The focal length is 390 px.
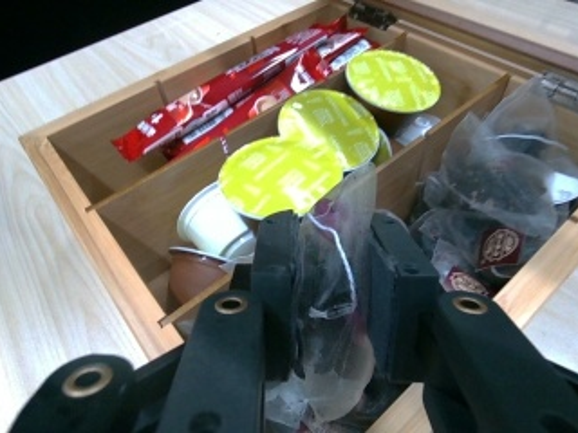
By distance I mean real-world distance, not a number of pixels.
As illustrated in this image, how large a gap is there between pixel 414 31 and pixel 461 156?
107 mm

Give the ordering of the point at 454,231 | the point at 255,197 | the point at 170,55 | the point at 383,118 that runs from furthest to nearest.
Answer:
1. the point at 170,55
2. the point at 383,118
3. the point at 454,231
4. the point at 255,197

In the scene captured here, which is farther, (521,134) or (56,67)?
(56,67)

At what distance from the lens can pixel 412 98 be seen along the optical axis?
0.207 metres

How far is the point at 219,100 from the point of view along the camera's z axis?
0.701 ft

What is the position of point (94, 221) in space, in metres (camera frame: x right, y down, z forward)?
(-0.082, 0.002, 0.166)

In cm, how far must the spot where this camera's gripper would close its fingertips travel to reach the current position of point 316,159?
6.6

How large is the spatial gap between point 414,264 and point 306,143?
117 millimetres

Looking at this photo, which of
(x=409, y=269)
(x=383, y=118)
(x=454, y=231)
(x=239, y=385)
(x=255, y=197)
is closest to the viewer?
(x=239, y=385)

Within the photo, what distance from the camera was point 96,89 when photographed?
0.370 meters

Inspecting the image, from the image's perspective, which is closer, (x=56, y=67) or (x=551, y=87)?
(x=551, y=87)

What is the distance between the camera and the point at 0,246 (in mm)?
259

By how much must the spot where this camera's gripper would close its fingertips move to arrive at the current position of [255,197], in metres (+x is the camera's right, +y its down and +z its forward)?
(-0.023, -0.014, 0.046)

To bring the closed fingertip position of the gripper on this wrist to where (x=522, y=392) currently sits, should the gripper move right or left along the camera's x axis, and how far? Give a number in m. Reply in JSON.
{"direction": "right", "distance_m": 0.020}

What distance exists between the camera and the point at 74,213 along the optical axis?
170 millimetres

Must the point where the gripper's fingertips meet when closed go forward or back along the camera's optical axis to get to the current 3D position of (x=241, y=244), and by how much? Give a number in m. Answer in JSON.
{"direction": "forward", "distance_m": 0.075}

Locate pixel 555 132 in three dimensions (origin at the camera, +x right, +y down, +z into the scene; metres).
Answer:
(0.127, -0.040, 0.185)

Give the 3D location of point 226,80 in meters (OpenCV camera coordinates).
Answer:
(-0.035, -0.076, 0.218)

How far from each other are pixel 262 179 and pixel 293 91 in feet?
0.251

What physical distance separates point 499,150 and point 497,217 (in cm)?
3.0

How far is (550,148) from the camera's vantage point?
0.600 ft

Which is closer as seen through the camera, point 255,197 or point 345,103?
point 255,197

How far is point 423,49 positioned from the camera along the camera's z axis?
23.7cm

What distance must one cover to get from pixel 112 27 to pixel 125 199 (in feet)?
1.743

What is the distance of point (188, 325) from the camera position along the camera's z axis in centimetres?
13.6

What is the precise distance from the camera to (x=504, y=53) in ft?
0.688

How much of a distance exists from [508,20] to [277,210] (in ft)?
1.257
